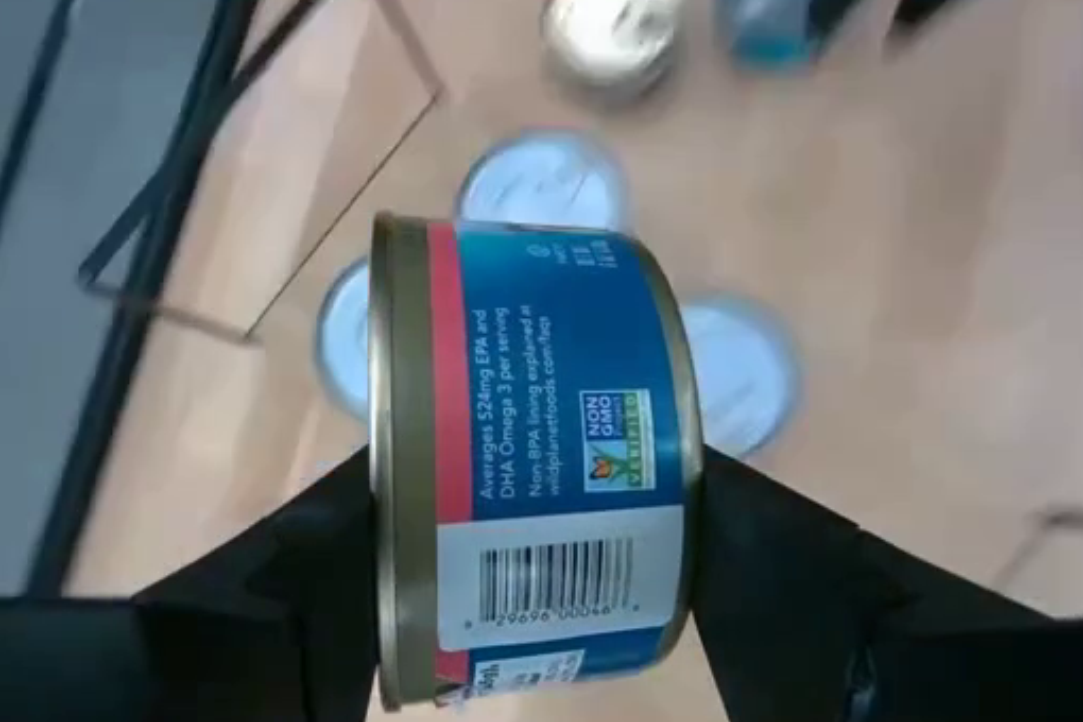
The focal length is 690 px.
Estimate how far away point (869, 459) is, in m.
0.38
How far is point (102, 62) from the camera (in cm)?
153.6
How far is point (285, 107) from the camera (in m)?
0.52
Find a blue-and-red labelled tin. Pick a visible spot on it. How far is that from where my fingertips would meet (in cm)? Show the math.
Where the fingertips would meet: at (539, 478), depth ≈ 11.0 cm
Blue-and-red labelled tin: at (531, 468), depth ≈ 8.5 cm
Forward = object depth - fingertip depth = 8.5 - 11.0 = -2.5 cm
Right of the fingertips ≈ -0.3 cm
Down from the fingertips ≈ -0.6 cm
Total distance = sqrt(forward^2 + right^2 + down^2) = sqrt((-2.5)^2 + (-0.3)^2 + (-0.6)^2) = 2.6 cm
